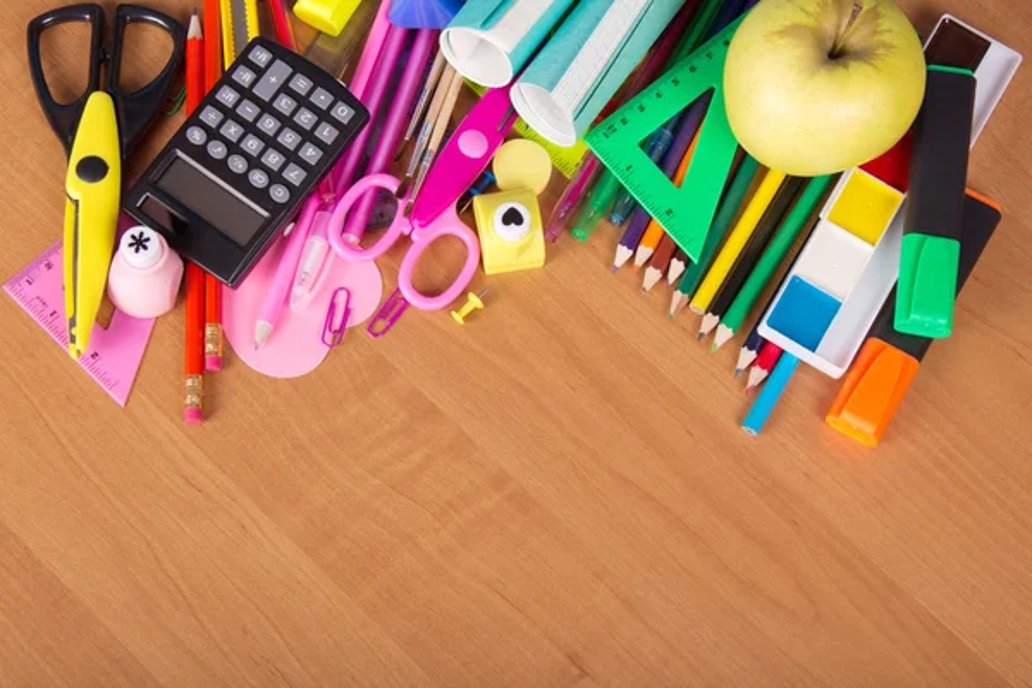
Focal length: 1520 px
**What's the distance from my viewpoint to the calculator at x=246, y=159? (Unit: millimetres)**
Approx. 680 mm

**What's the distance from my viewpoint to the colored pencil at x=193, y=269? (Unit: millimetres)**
Approx. 682 mm

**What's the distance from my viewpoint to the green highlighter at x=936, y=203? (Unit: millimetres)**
Approx. 691 mm

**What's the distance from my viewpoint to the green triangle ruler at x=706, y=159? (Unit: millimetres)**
Approx. 708 mm

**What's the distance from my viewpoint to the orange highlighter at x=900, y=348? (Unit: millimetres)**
Approx. 693 mm

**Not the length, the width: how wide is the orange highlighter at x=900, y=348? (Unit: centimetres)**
Approx. 2.7 cm

